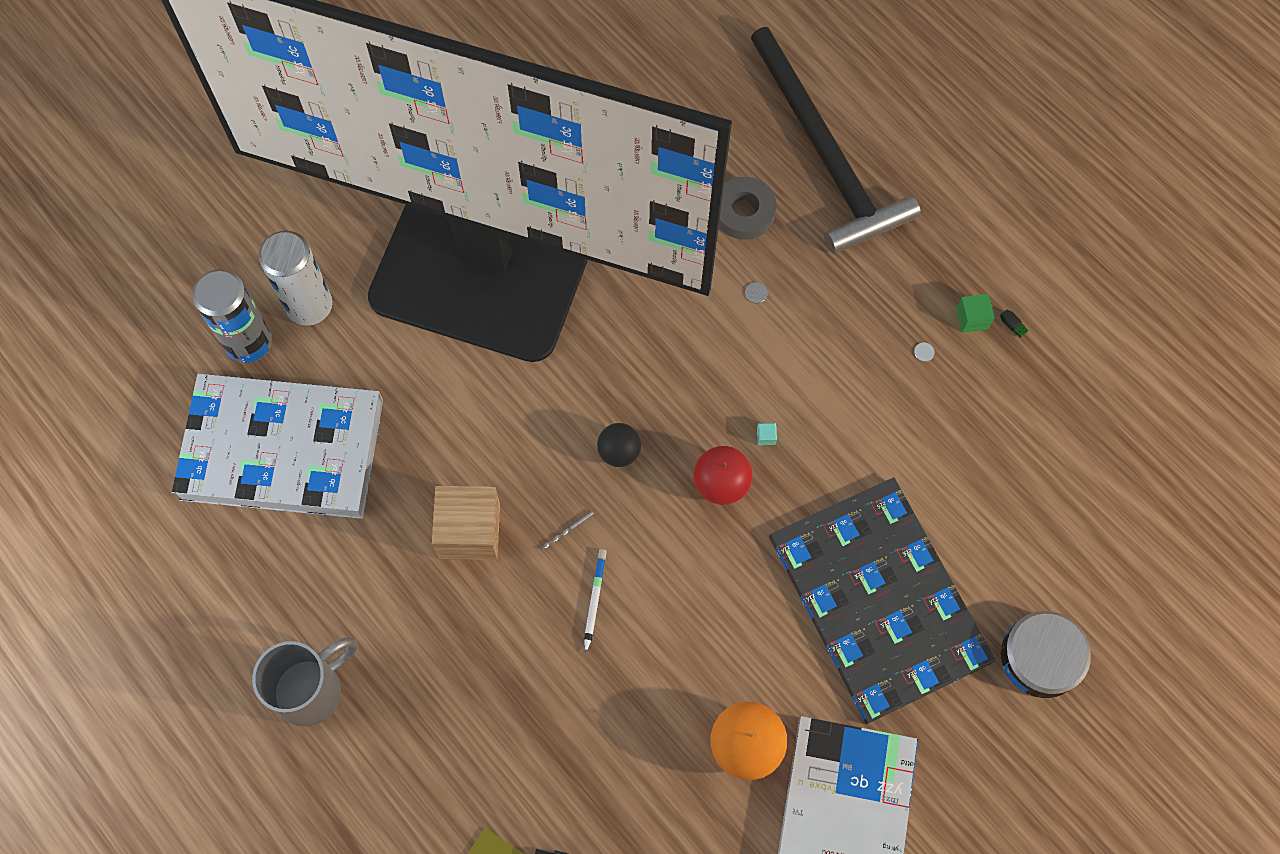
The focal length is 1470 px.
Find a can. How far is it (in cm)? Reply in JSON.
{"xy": [295, 277], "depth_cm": 152.6}
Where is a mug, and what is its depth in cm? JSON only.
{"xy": [300, 679], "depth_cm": 150.3}
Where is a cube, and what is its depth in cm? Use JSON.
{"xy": [766, 434], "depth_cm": 158.1}
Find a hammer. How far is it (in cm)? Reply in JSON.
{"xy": [832, 157], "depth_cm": 169.1}
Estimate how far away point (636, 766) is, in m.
1.480
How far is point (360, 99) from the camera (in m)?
1.367
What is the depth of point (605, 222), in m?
1.437
